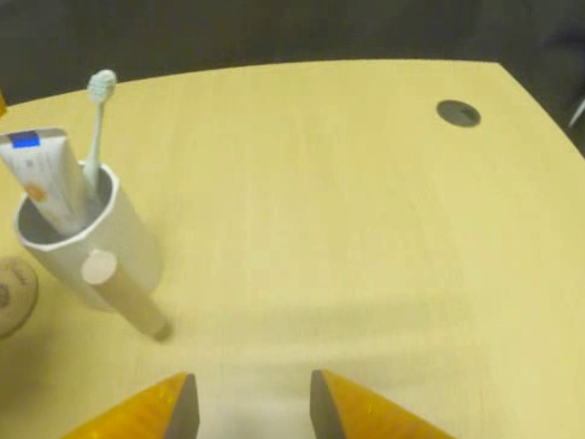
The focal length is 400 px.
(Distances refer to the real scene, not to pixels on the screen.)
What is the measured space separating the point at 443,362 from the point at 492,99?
0.376m

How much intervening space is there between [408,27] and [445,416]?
57.3 cm

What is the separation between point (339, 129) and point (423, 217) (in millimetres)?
151

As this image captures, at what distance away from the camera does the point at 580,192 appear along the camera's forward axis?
1.074 ft

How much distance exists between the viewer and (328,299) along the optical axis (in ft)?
0.926

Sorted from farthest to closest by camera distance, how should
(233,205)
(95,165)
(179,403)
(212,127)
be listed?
(212,127) > (233,205) > (95,165) > (179,403)

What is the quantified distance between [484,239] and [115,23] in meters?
0.600

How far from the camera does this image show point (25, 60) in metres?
0.518

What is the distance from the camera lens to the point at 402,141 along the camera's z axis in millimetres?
389

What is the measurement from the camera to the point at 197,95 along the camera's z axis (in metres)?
0.480

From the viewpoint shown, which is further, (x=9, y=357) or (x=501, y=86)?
(x=501, y=86)

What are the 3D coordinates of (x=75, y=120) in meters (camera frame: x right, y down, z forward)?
(-0.306, -0.161, 0.471)

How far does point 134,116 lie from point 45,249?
12.43 inches

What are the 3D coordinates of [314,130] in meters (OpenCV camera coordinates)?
(0.025, -0.109, 0.411)

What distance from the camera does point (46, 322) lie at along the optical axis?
273 mm

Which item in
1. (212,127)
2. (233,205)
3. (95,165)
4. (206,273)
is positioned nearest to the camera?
(95,165)

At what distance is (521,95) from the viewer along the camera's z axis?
438 mm

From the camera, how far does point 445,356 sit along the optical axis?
24.6 centimetres

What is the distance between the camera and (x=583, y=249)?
28.8 centimetres

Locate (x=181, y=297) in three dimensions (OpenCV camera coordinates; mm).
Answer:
(-86, 70, 290)

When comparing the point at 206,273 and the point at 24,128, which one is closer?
the point at 206,273

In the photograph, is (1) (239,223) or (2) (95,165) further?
(1) (239,223)

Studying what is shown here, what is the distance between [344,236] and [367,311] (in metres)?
0.075
